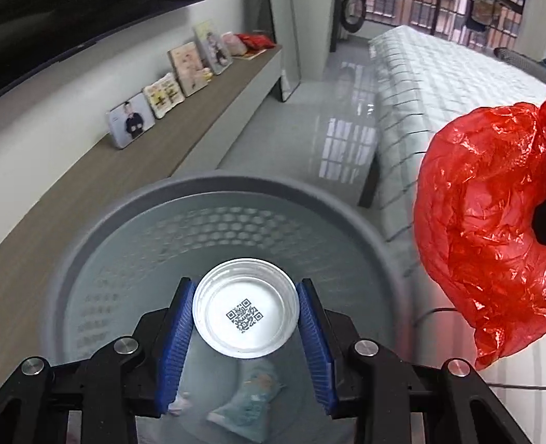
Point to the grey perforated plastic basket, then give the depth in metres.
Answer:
[101, 254], 0.236 metres

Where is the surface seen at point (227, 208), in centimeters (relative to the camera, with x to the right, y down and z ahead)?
(-4.2, -1.3, 29.4)

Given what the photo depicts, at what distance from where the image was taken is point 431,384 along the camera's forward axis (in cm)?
6.8

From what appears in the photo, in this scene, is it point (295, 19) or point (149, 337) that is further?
point (295, 19)

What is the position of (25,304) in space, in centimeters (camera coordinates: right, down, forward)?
(-48.6, 17.3, 47.5)

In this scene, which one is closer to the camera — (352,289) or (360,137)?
(352,289)

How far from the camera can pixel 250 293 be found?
0.409 feet

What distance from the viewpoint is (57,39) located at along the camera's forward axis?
0.499m

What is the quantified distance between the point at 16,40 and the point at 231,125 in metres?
0.825

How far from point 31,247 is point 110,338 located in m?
0.509

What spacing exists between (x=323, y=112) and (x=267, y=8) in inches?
29.05

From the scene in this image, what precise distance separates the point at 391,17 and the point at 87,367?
422.4cm

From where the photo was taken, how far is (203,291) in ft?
0.396

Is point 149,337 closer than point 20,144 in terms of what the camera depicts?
Yes

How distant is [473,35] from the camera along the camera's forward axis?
9.056 ft

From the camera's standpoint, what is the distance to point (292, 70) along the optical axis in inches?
78.90

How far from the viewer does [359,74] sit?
7.991 feet

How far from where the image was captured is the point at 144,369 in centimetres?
6.9

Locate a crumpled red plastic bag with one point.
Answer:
(521, 212)
